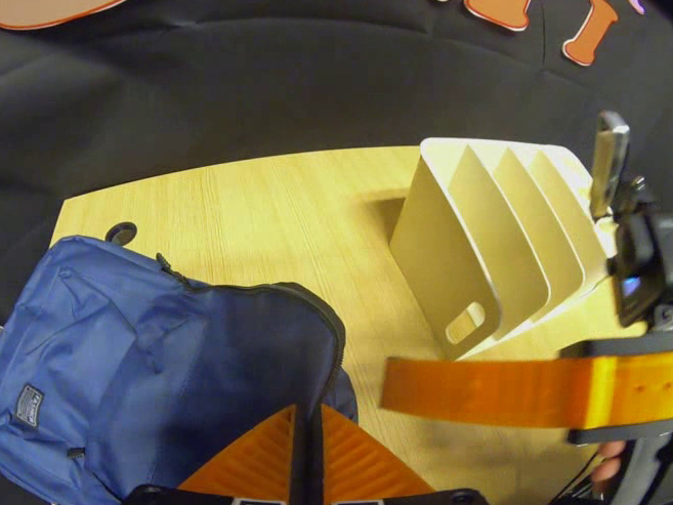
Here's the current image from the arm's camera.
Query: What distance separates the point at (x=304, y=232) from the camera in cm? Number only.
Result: 50.2
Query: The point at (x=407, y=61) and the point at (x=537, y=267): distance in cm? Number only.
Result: 41.2
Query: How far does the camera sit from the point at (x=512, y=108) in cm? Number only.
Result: 58.2
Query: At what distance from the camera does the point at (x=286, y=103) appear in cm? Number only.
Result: 48.7
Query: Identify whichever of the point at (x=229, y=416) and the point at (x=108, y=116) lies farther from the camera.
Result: point at (x=108, y=116)
